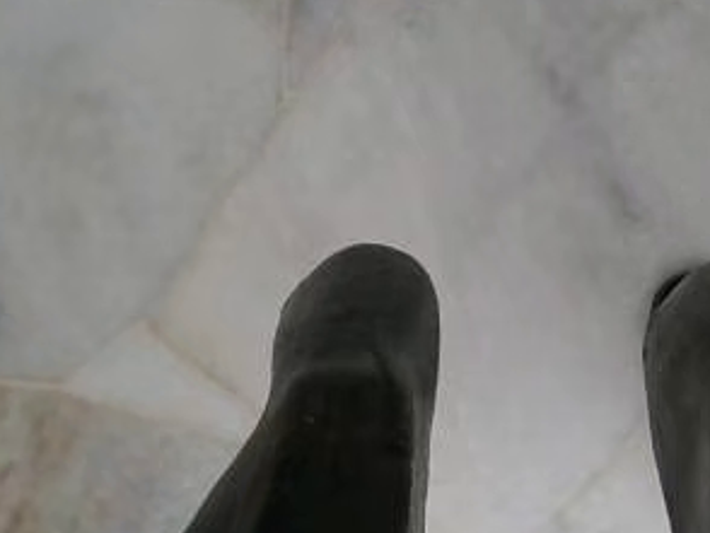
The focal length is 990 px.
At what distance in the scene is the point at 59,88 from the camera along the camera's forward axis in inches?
27.36

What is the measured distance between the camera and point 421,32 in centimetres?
62.3

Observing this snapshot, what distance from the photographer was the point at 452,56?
0.619 metres

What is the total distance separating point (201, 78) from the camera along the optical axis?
66.6cm

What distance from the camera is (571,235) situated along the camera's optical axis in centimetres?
61.2

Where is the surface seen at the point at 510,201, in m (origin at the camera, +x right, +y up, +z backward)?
(0.100, 0.041, -0.620)

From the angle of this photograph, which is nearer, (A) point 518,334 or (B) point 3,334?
(A) point 518,334

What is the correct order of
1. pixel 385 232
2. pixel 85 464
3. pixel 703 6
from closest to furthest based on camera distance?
pixel 703 6
pixel 385 232
pixel 85 464

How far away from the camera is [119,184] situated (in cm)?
69.1

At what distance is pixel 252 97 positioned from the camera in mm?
658

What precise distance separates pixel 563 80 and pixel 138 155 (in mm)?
290

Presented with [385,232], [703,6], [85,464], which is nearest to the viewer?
[703,6]

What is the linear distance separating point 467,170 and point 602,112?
3.66 inches

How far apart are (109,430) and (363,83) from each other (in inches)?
11.98

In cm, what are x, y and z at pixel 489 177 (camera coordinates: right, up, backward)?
(8.7, 5.6, -62.2)

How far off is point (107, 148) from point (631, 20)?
1.177 feet

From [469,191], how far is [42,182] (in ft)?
0.981

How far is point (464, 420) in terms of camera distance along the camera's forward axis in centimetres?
64.3

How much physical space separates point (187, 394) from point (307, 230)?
0.146m

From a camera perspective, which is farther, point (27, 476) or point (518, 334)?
point (27, 476)

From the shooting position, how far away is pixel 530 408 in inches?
24.84

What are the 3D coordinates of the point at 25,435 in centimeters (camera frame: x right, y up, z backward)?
(-23.4, -12.2, -73.3)

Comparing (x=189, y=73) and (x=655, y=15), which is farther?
(x=189, y=73)
